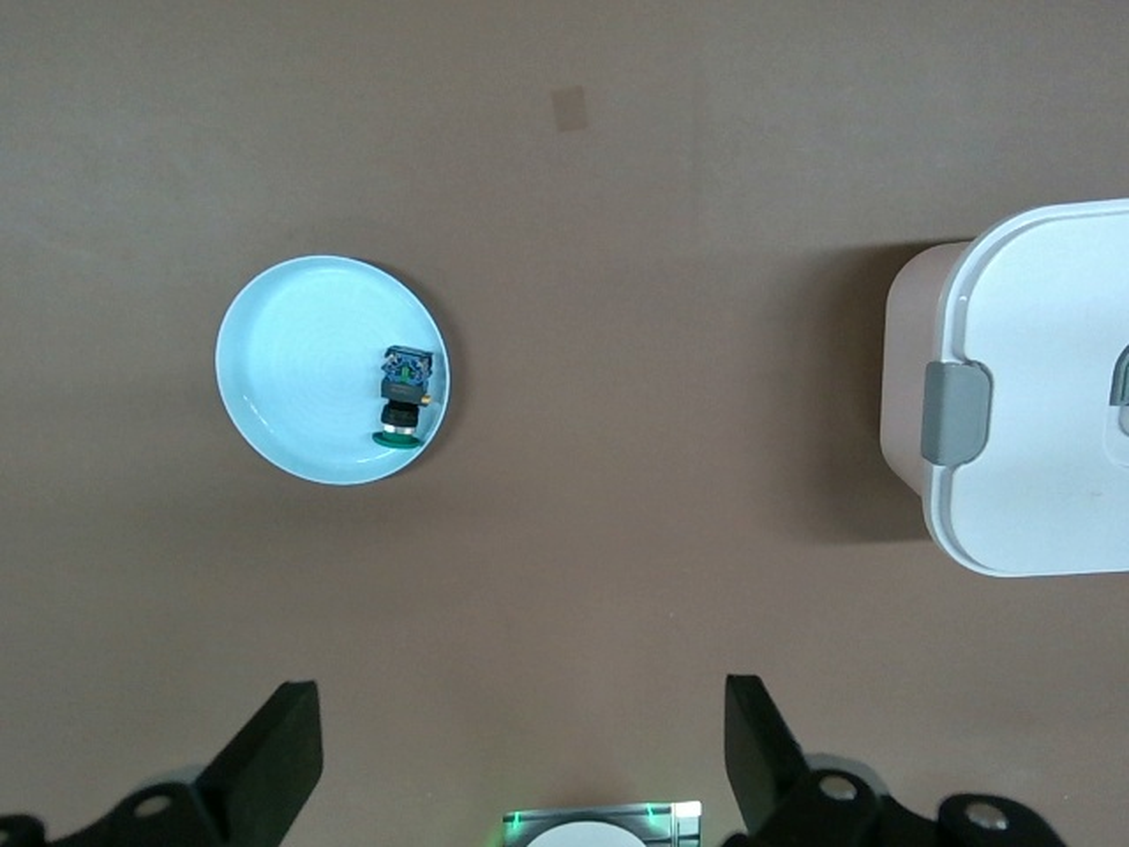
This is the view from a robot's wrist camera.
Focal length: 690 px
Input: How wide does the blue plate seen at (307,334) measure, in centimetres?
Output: Around 18.2 cm across.
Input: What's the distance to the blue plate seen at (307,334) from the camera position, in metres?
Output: Around 0.549 m.
